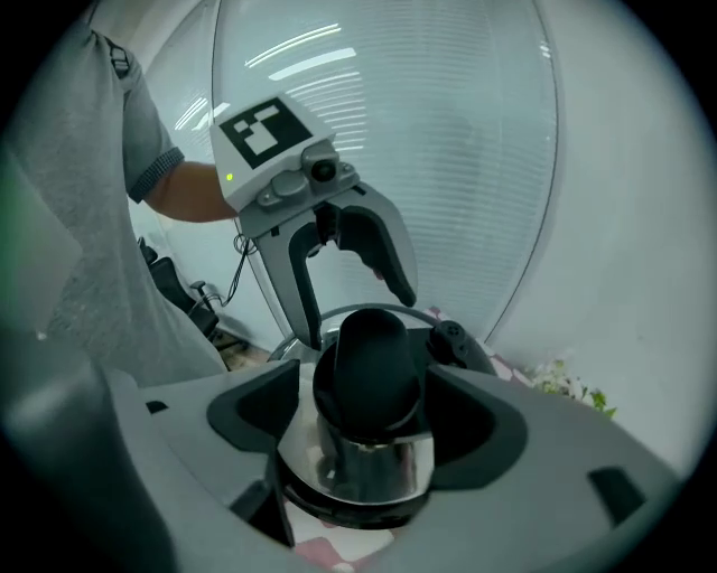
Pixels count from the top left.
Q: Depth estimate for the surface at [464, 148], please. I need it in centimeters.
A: approximately 29.7 cm
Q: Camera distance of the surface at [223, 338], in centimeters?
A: approximately 131.2 cm
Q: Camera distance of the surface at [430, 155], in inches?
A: approximately 13.0 in
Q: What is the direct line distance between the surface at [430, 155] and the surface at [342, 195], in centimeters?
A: approximately 35.6 cm
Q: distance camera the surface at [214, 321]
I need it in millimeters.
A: approximately 972 mm
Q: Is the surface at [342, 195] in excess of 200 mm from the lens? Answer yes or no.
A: no
